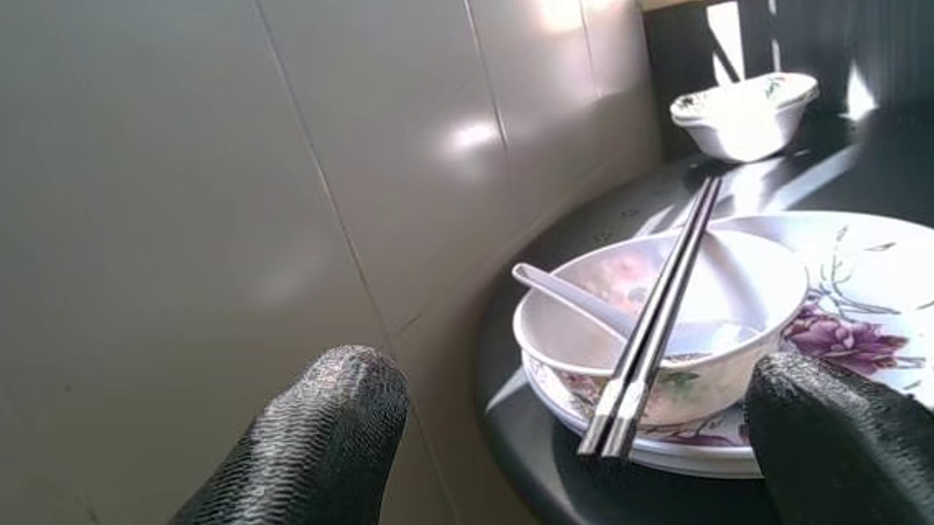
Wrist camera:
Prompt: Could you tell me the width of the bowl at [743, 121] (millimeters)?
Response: 109 mm

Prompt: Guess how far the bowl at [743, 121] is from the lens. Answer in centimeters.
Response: 62.2 cm

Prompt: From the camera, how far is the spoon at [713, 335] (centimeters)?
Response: 34.3 cm

